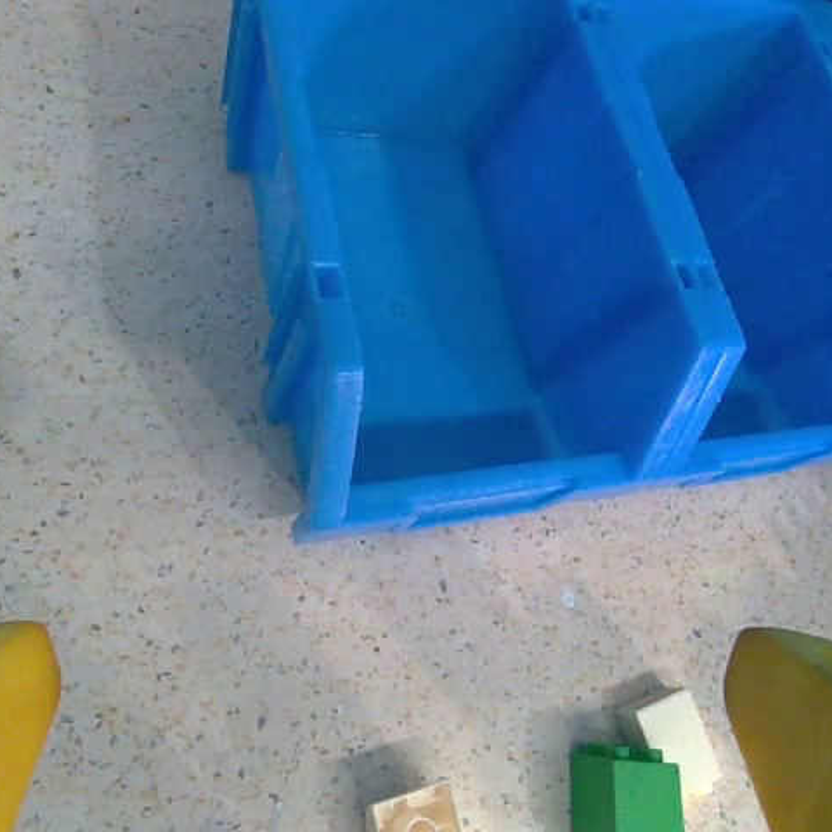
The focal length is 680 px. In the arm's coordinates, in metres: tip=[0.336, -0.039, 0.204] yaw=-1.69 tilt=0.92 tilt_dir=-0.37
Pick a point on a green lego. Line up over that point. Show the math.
Green lego: pixel (624, 787)
Spot straight below the gripper: (232, 689)
Gap right in the image: about 0.153 m
Gap up in the image: about -0.034 m
Image right, in the arm's axes = (cos(yaw), sin(yaw)) = (cos(-1.69), sin(-1.69)) = (-0.119, -0.993)
Image up, in the arm's axes = (-sin(yaw), cos(yaw)) = (0.993, -0.119)
Move = gap right * image right + gap up * image up = 0.153 * (-0.119, -0.993) + (-0.034) * (0.993, -0.119) = (-0.052, -0.148) m
Target = tip + move = (0.336, -0.039) + (-0.052, -0.148) = (0.284, -0.187) m
Length of the move = sqrt((-0.052)^2 + (-0.148)^2) = 0.157 m
Lined up already (within 0.02 m)? 0.157 >= 0.02, so no
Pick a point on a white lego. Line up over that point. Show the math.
White lego: pixel (663, 720)
Spot straight below the gripper: (232, 689)
Gap right in the image: about 0.186 m
Gap up in the image: about -0.010 m
Image right, in the arm's axes = (cos(yaw), sin(yaw)) = (cos(-1.69), sin(-1.69)) = (-0.119, -0.993)
Image up, in the arm's axes = (-sin(yaw), cos(yaw)) = (0.993, -0.119)
Move = gap right * image right + gap up * image up = 0.186 * (-0.119, -0.993) + (-0.010) * (0.993, -0.119) = (-0.032, -0.184) m
Target = tip + move = (0.336, -0.039) + (-0.032, -0.184) = (0.304, -0.223) m
Length of the move = sqrt((-0.032)^2 + (-0.184)^2) = 0.187 m
Lined up already (within 0.02 m)? 0.187 >= 0.02, so no
